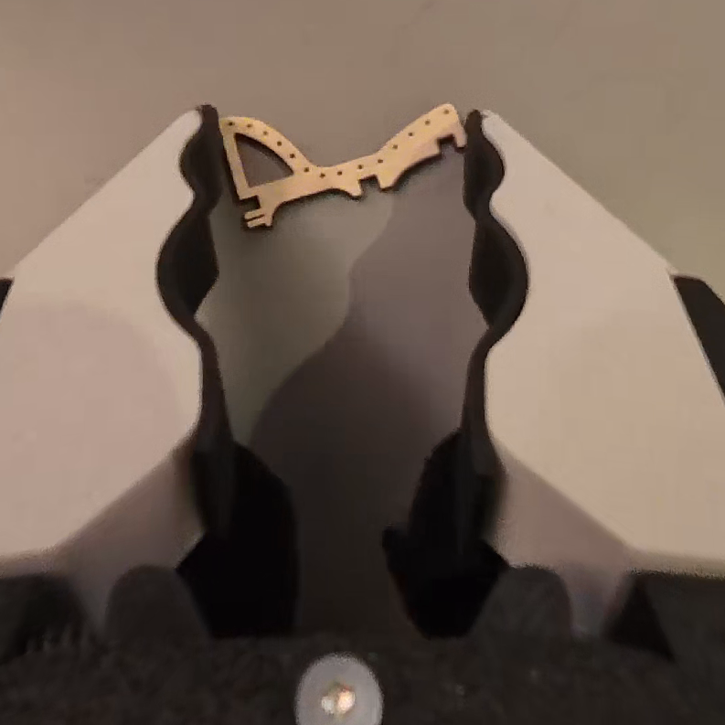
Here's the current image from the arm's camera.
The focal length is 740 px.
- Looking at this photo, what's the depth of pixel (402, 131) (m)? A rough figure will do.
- about 0.15 meters
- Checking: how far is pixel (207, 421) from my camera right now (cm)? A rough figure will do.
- about 8 centimeters
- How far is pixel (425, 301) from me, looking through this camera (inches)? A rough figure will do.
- about 6 inches
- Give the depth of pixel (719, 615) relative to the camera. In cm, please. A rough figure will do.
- about 6 centimeters
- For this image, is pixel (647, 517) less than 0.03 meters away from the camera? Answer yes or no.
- no
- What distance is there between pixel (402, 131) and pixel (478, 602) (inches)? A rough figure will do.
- about 4 inches
